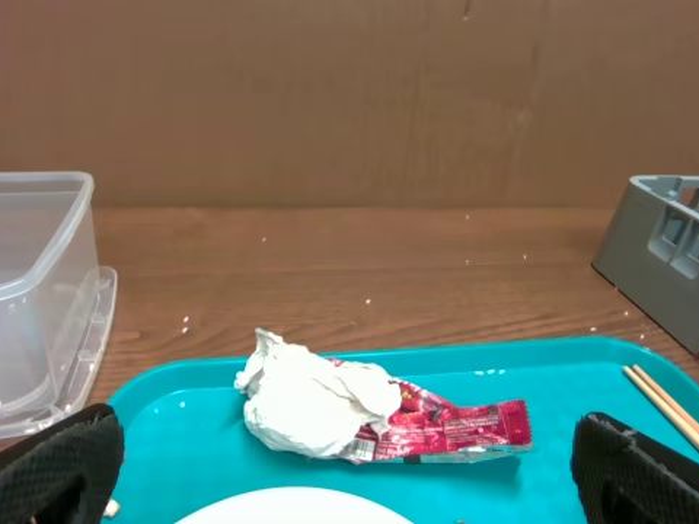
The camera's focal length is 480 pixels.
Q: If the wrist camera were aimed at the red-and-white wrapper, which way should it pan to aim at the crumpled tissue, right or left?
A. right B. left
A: B.
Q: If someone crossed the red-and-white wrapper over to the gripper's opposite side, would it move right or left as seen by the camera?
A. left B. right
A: A.
